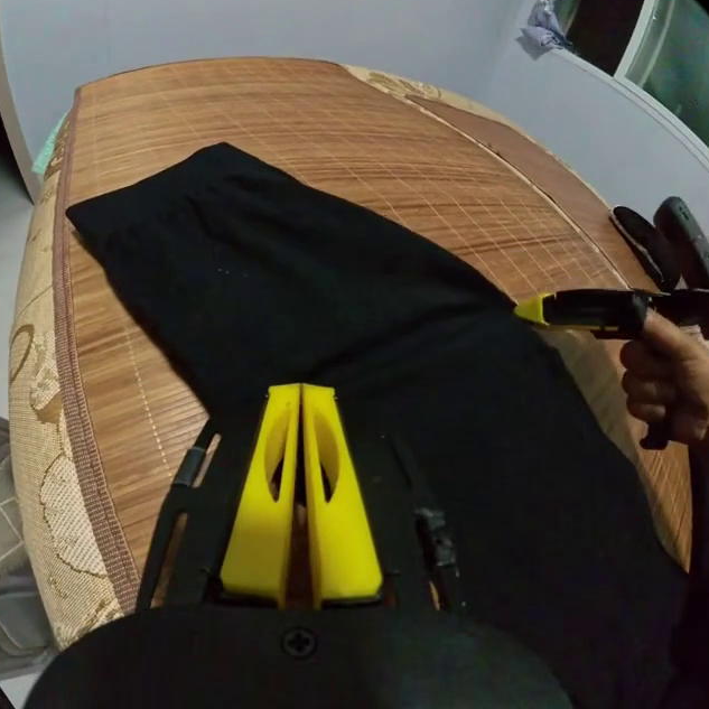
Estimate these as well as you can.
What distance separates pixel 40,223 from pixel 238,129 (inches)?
About 13.7 in, straight-line.
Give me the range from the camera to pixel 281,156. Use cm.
41.4 cm from the camera.
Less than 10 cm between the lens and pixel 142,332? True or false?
false
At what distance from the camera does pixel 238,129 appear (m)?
That's 0.445 m.
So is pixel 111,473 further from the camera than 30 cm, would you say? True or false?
false
